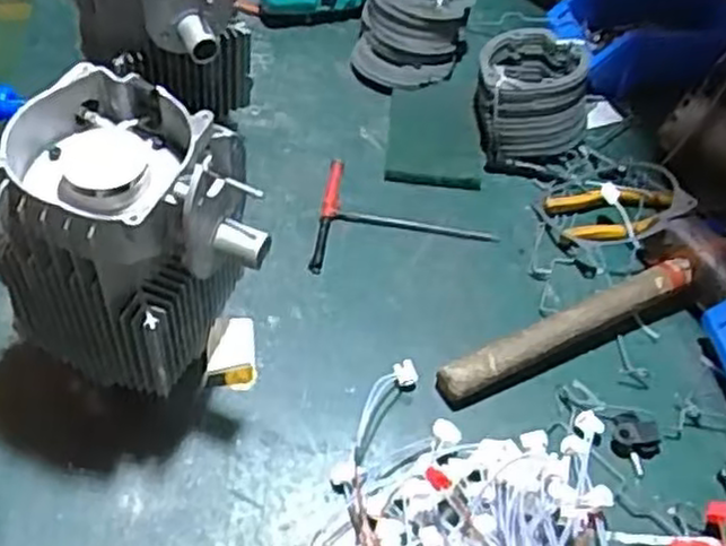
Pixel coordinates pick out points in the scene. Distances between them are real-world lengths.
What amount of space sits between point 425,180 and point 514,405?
0.25m

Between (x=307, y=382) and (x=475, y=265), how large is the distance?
0.611 ft

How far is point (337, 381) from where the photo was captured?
2.067 ft

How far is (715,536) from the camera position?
0.56 m

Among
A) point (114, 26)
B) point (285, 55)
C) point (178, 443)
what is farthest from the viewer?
point (285, 55)

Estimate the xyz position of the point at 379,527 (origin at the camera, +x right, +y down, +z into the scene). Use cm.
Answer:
(1.1, 16.7, 54.7)

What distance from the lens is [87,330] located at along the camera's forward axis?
1.754 ft

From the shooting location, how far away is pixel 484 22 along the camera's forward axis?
936 mm

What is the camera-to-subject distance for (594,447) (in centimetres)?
61.2

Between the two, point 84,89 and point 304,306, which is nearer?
point 84,89

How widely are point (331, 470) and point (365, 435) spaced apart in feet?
0.12

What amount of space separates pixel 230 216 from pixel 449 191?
1.033ft

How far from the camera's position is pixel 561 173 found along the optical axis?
2.587 ft

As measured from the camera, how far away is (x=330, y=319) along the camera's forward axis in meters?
0.67

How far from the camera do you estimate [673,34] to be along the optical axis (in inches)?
33.83

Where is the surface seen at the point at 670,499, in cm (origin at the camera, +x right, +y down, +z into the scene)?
(21.4, 15.8, 58.8)

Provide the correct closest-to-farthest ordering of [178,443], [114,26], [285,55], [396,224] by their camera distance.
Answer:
[178,443], [114,26], [396,224], [285,55]

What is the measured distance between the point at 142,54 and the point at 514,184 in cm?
35.3

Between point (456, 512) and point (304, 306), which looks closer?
point (456, 512)

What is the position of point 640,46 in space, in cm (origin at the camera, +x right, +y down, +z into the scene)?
(28.6, -23.3, 86.6)

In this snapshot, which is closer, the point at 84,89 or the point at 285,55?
the point at 84,89

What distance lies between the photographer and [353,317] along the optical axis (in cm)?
67.2

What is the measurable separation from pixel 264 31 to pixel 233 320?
404 millimetres
